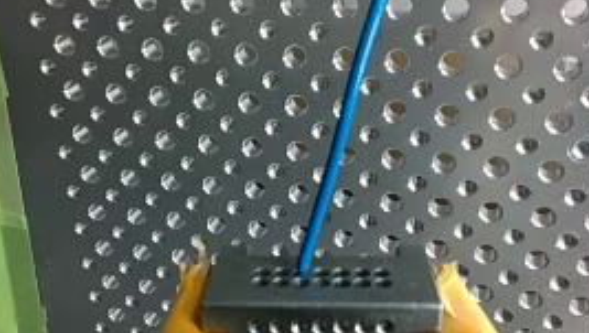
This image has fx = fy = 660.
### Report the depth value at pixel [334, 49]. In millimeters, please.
255mm

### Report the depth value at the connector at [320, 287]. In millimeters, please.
115mm

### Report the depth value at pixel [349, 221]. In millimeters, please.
285mm

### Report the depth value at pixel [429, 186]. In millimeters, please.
269mm

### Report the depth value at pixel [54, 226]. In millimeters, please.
330mm

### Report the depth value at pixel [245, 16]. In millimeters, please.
259mm

